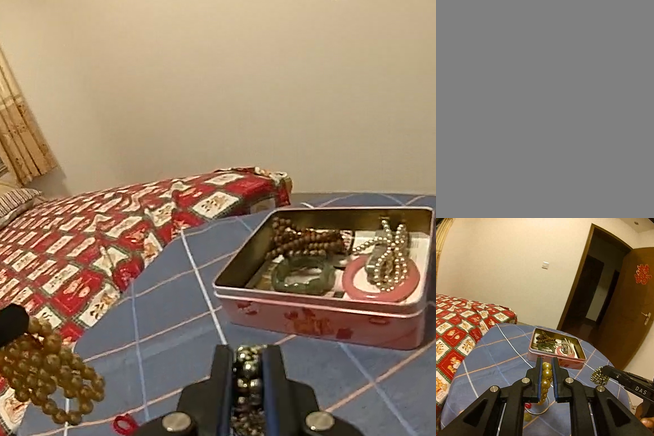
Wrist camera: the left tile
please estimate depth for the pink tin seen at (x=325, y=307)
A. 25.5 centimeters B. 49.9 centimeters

A. 25.5 centimeters

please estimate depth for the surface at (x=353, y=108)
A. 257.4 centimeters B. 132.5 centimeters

B. 132.5 centimeters

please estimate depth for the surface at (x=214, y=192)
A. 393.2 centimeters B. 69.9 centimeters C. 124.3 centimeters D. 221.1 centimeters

B. 69.9 centimeters

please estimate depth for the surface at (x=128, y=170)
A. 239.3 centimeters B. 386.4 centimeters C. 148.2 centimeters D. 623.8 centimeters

A. 239.3 centimeters

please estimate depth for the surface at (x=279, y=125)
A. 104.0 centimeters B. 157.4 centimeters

B. 157.4 centimeters

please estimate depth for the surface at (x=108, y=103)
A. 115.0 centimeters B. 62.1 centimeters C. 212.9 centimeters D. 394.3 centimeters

C. 212.9 centimeters

